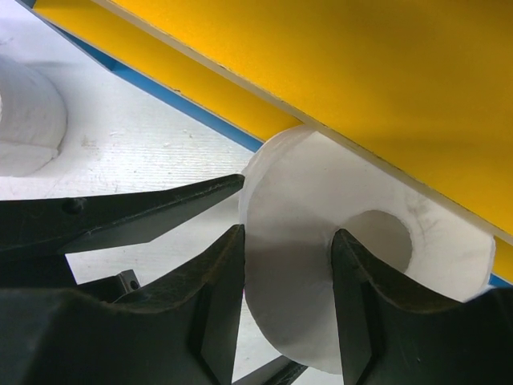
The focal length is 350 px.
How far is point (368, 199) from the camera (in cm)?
13.9
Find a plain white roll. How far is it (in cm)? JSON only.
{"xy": [12, 116], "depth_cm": 28.4}
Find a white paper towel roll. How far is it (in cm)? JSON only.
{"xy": [317, 192], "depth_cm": 13.5}
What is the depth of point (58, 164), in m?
0.37
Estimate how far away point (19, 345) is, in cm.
3.1
